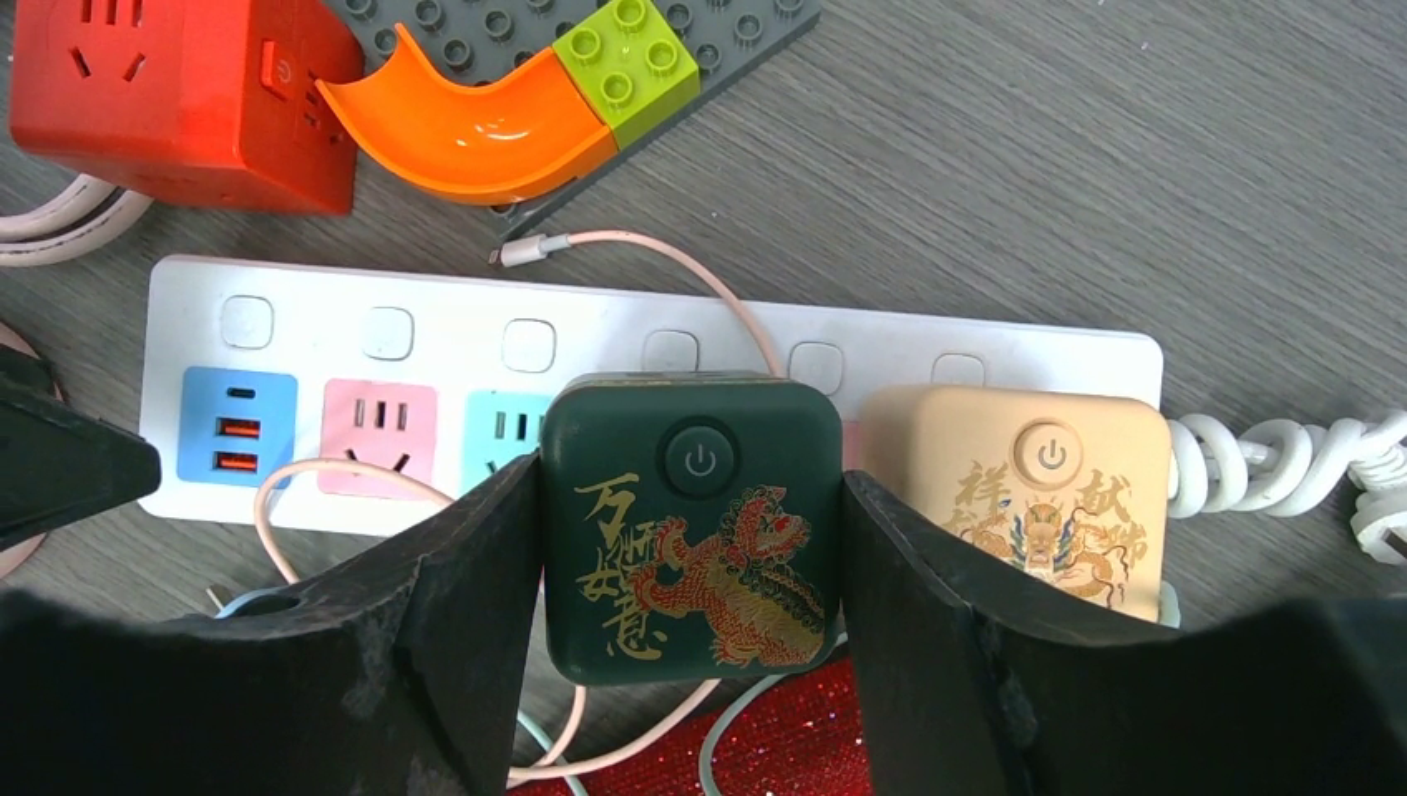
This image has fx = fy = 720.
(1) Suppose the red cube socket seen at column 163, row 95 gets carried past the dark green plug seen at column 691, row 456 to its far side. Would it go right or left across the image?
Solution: Right.
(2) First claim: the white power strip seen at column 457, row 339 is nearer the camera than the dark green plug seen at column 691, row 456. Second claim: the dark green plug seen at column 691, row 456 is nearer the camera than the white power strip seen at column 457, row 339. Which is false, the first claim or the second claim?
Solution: The first claim.
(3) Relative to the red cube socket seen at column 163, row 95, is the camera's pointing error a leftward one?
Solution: No.
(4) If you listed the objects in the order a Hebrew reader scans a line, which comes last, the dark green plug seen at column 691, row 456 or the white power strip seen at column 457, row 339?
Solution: The white power strip.
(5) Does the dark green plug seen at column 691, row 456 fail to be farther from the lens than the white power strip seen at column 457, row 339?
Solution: Yes.
